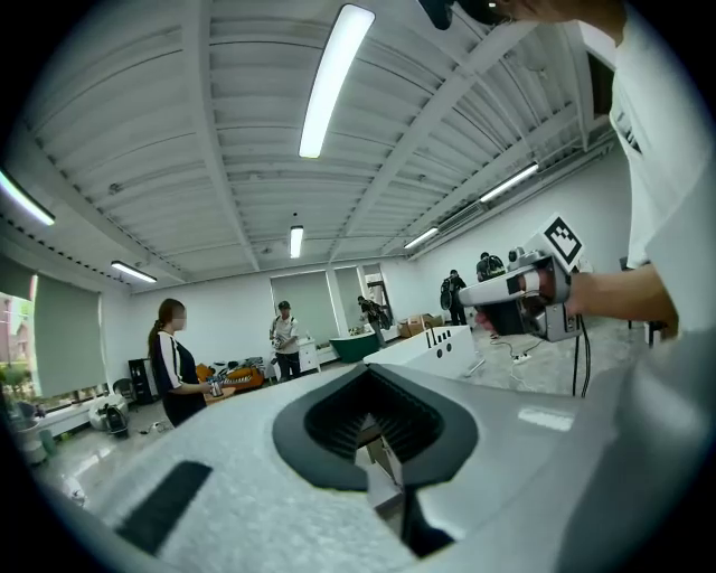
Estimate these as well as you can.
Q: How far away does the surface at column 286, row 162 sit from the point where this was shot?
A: The surface at column 286, row 162 sits about 153.9 cm away.
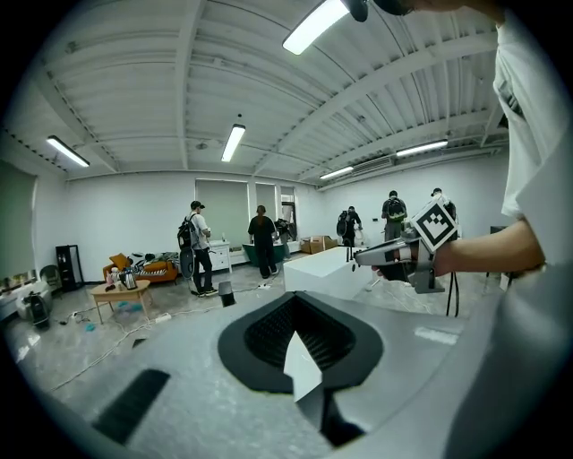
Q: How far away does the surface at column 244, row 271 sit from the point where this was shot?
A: The surface at column 244, row 271 sits about 325.0 cm away.
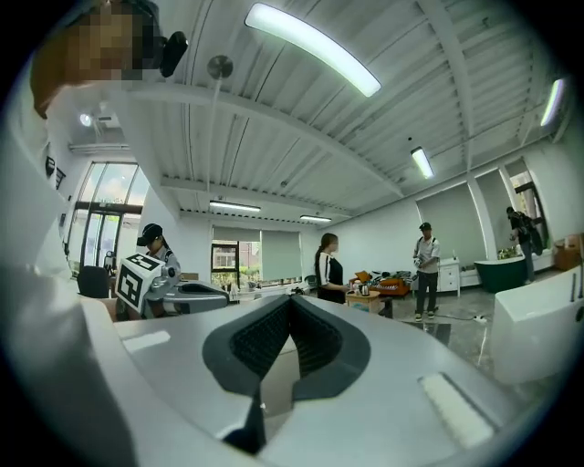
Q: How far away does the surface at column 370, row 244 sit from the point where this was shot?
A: The surface at column 370, row 244 sits about 431.6 cm away.
